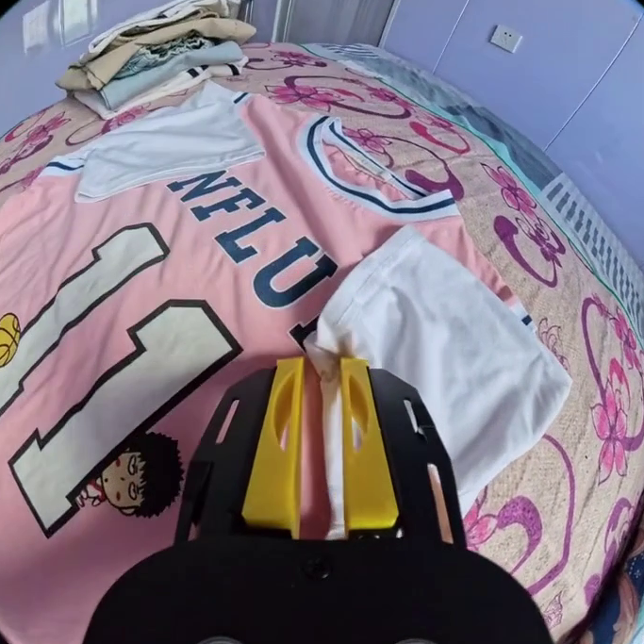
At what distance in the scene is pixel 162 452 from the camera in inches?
4.77

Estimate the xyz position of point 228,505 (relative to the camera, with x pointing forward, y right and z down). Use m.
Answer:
(0.055, -0.024, 0.046)

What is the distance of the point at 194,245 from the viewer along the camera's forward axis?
0.178 m

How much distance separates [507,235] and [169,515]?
1.345 ft

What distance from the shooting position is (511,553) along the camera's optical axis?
11.7cm

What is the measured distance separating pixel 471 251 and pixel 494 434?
17.0cm

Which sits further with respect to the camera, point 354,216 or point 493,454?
point 354,216

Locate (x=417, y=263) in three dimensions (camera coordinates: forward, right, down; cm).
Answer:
(19.7, 7.3, -4.6)

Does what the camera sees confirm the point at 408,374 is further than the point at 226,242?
No

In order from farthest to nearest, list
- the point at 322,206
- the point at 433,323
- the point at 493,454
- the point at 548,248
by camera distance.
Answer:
the point at 548,248, the point at 322,206, the point at 433,323, the point at 493,454

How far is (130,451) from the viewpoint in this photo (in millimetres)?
116

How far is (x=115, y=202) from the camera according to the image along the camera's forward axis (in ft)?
0.619

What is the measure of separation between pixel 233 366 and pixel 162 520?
0.328 feet

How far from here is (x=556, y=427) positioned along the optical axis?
0.170 m

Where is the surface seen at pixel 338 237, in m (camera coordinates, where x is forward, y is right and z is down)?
(0.202, 0.012, -0.066)

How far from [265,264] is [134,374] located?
111 mm

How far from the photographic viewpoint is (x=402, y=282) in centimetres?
18.6

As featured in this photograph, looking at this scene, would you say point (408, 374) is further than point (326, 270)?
No

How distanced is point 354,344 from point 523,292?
0.696 feet

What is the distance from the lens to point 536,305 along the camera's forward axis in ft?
0.743

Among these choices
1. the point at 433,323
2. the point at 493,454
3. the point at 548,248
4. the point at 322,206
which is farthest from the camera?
the point at 548,248

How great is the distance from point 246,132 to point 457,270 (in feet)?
0.888

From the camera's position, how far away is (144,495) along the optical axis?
108 millimetres
